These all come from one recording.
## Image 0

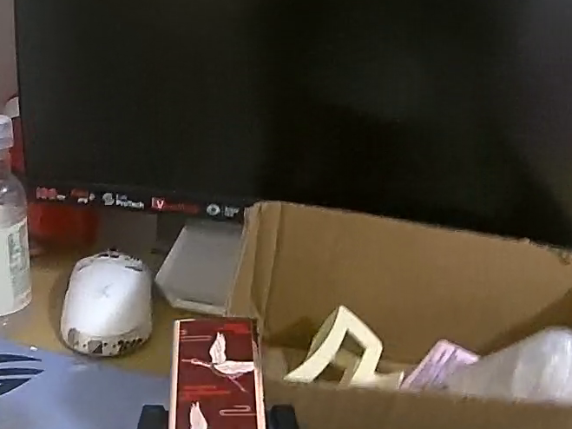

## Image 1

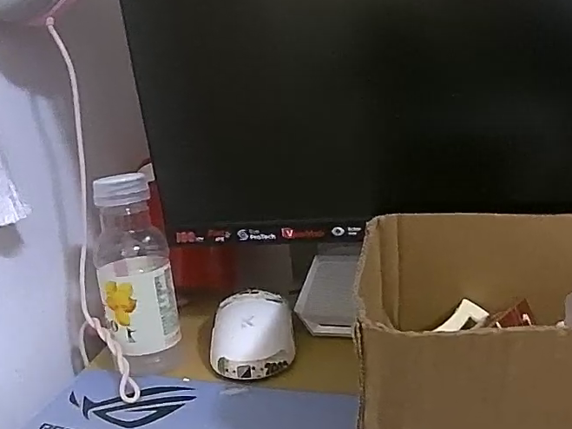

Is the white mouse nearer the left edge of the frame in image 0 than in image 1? Yes
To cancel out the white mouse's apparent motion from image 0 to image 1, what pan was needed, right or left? Right
